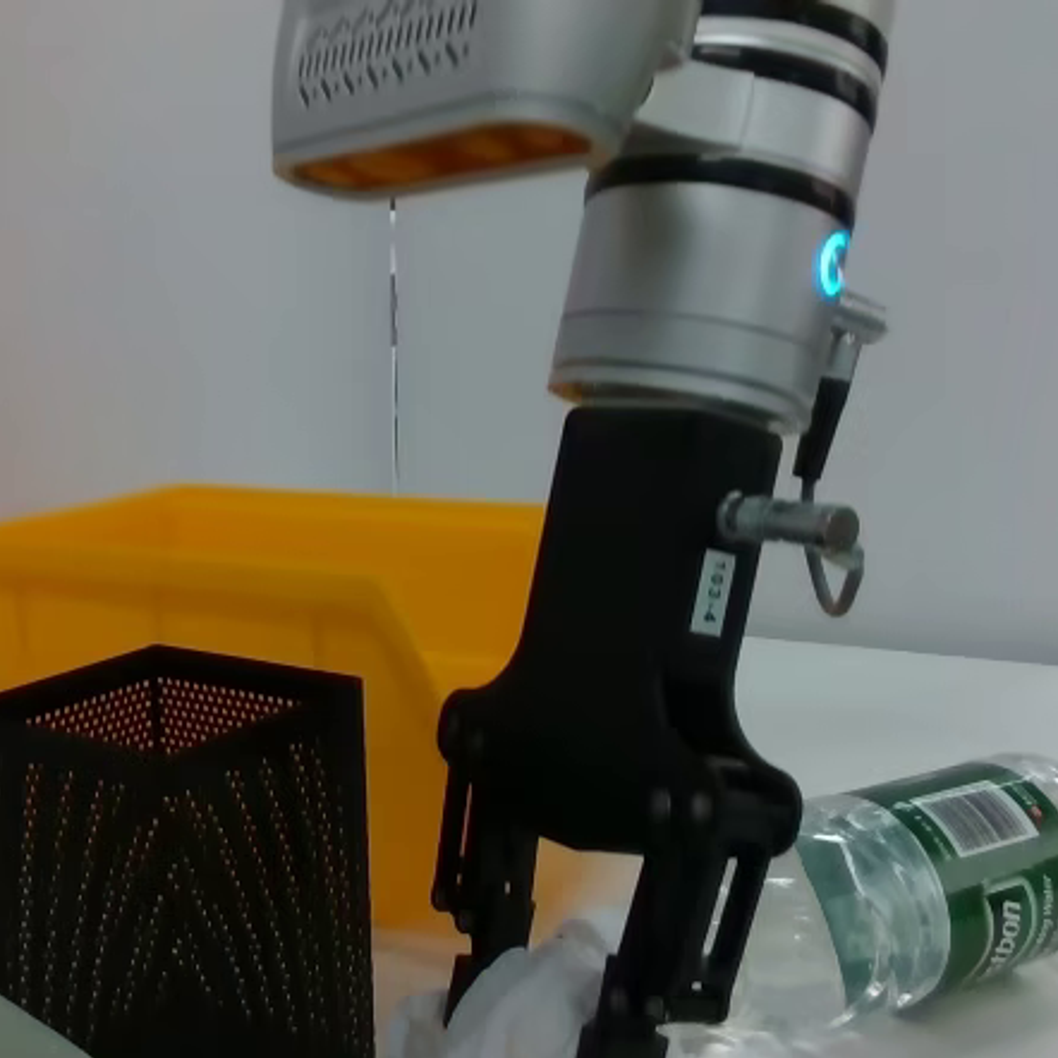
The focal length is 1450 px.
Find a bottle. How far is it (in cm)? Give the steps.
Location: (920, 886)
Edge pixels: (866, 787), (919, 1001)
Span in the image = √((919 - 866)² + (1001 - 787)²) = 220 px
Physical span ≈ 5.9 cm
Depth = focal length × physical span / span in the image = 1450 × 5.9 / 220 = 38.9 cm
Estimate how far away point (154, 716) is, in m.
0.391
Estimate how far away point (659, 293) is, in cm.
27.0
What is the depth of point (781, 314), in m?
0.267
